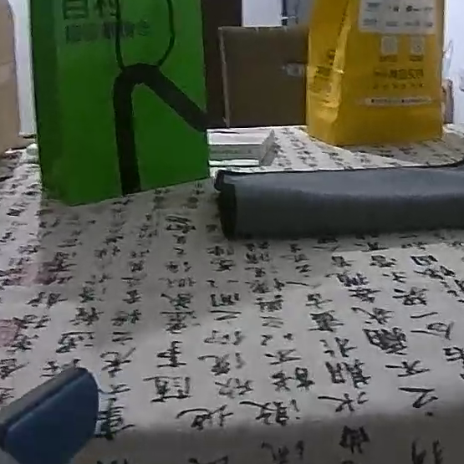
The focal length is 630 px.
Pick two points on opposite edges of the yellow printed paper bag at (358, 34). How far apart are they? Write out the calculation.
Actual size ≈ 19.3 cm
Edges: (309, 34), (442, 36)
Size in pixels = √((442 − 309)² + (36 − 34)²) = 133 px
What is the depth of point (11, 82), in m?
0.823
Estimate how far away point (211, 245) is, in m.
0.487
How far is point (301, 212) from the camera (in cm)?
49.2
